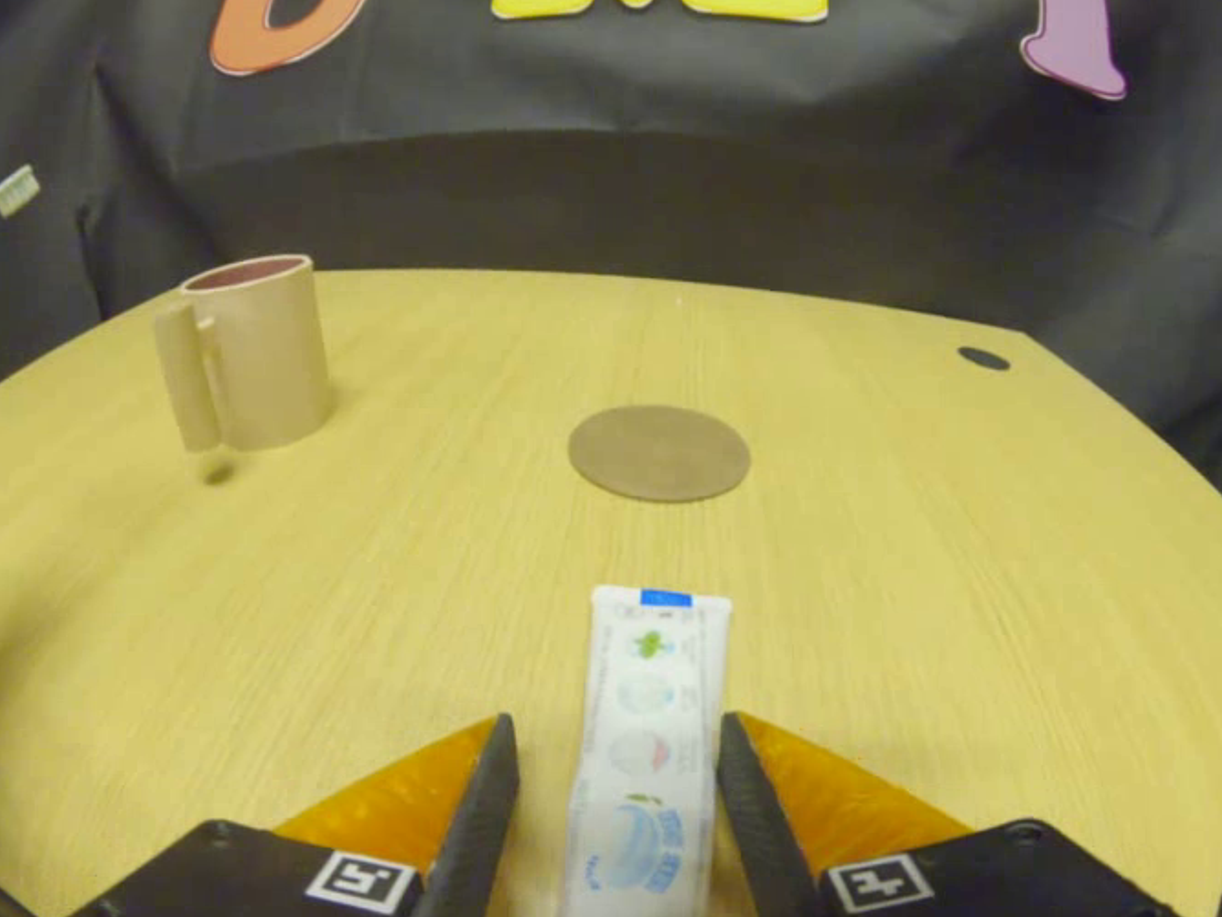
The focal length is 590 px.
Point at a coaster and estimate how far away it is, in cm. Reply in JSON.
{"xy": [659, 451], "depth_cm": 29.3}
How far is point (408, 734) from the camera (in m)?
0.146
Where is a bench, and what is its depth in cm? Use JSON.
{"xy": [222, 617], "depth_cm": 17.4}
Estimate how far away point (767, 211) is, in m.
0.526
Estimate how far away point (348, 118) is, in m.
0.488
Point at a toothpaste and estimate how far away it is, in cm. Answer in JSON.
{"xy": [643, 791], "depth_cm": 12.7}
